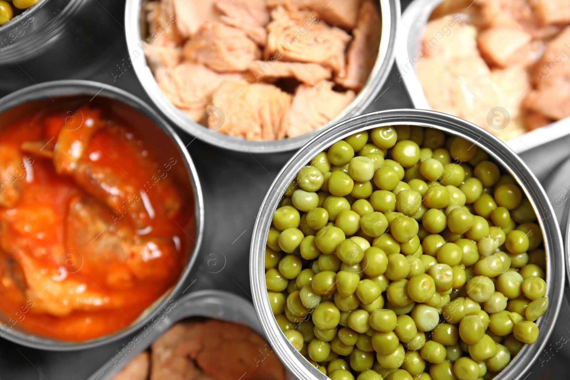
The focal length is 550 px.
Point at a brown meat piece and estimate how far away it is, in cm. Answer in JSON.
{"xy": [115, 246], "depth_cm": 16.4}
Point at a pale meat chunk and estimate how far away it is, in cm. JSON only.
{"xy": [190, 86], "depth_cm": 16.9}
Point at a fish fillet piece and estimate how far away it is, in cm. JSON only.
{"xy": [306, 38], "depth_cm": 17.0}
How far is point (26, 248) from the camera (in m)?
0.16
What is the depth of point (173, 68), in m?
0.17
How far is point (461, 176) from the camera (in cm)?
14.6
